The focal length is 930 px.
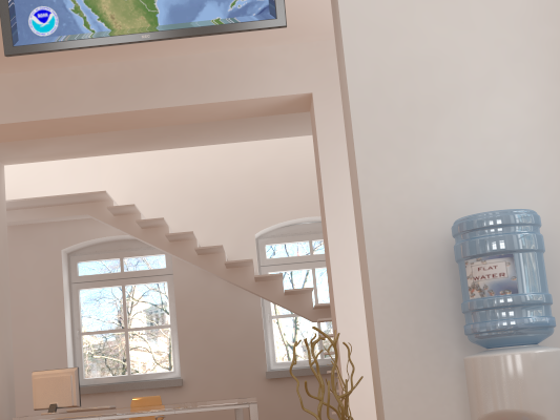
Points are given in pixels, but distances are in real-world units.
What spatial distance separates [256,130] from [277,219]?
1.74 m

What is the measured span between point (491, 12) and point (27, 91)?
3856 mm

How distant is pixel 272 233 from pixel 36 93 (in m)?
4.68

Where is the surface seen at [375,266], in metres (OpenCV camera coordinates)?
(0.44, 0.26, 4.38)

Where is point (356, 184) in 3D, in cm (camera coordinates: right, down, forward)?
(37, -12, 454)

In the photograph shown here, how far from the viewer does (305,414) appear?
10.5m

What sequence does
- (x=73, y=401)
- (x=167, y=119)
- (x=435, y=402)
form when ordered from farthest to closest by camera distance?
(x=73, y=401) > (x=167, y=119) > (x=435, y=402)

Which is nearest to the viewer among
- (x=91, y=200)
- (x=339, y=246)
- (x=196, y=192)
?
(x=339, y=246)

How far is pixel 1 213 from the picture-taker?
9492mm

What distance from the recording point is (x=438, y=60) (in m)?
4.57

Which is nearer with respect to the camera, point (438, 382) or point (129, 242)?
point (438, 382)

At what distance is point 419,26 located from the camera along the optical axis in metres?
4.60

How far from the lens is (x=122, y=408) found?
8.40 meters

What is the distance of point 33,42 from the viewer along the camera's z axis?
4.51m

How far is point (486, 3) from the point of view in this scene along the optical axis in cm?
462

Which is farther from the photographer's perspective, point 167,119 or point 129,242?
point 129,242

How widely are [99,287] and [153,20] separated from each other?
23.0 feet

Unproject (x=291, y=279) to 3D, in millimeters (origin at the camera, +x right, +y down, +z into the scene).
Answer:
(155, 966, 12901)

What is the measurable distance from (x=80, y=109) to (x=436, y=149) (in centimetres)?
346

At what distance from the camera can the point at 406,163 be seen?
448cm

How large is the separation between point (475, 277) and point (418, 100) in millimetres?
979

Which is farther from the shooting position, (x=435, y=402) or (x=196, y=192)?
(x=196, y=192)

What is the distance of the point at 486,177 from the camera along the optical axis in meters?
4.46
